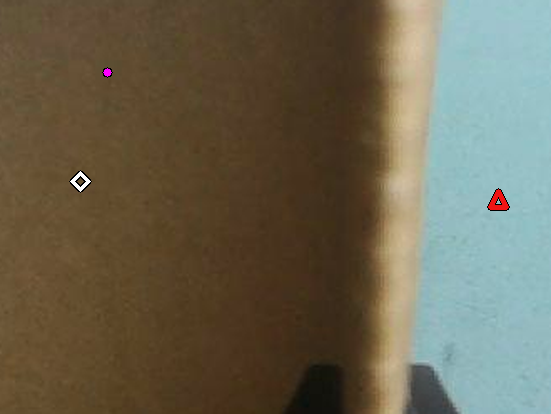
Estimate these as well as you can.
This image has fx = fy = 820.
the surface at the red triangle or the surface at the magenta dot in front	surface at the magenta dot
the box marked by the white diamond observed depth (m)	0.158
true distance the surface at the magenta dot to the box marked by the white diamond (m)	0.021
